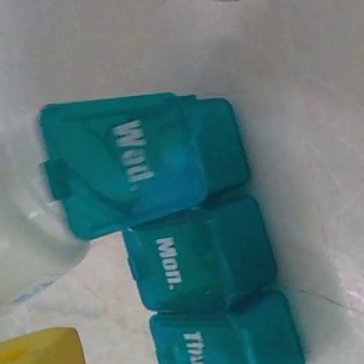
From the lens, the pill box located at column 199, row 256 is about 136 mm away.
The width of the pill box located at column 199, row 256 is 28 mm.
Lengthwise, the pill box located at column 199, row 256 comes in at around 40 mm.
